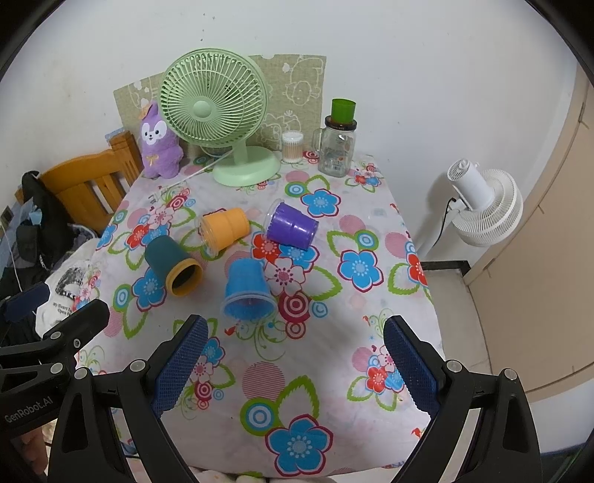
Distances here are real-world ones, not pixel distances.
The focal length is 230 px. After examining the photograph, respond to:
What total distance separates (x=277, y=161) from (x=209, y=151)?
0.230 metres

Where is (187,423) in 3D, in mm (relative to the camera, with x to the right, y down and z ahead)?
(-149, 235, 226)

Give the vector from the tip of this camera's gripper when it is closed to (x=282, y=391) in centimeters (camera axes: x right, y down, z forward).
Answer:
(-1.9, 14.6, 13.7)

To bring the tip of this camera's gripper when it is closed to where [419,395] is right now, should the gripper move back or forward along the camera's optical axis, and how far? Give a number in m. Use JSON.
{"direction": "back", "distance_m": 0.062}

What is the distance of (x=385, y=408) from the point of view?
0.246 meters

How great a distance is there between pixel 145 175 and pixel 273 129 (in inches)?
16.25

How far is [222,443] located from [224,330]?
0.172 meters

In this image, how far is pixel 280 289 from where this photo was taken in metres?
0.358

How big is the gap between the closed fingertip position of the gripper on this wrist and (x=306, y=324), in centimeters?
20.7

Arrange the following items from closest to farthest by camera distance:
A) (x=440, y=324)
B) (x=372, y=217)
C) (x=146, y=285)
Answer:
(x=146, y=285)
(x=372, y=217)
(x=440, y=324)

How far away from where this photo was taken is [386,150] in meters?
0.621

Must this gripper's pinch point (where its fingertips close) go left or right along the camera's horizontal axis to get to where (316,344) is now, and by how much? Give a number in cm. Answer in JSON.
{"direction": "right", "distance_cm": 2.9}

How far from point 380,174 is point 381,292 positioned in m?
0.352

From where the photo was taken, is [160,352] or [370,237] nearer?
[160,352]

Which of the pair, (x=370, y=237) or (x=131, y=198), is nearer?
(x=370, y=237)

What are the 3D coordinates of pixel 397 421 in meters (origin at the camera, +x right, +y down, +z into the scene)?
(0.143, 0.234, 0.232)

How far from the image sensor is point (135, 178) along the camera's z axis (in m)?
0.584

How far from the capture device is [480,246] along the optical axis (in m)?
0.555

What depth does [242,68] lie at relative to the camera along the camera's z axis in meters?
0.274

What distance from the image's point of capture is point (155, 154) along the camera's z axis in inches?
18.94

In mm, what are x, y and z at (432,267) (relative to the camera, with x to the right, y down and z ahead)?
(844, 84, 1224)

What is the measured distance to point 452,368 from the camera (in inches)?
2.49

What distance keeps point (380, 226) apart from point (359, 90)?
14.76 inches

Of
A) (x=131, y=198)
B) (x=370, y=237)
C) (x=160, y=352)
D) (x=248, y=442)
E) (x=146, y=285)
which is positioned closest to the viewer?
(x=160, y=352)

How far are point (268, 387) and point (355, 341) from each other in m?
0.140

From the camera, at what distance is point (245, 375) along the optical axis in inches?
10.93

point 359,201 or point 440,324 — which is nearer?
point 359,201
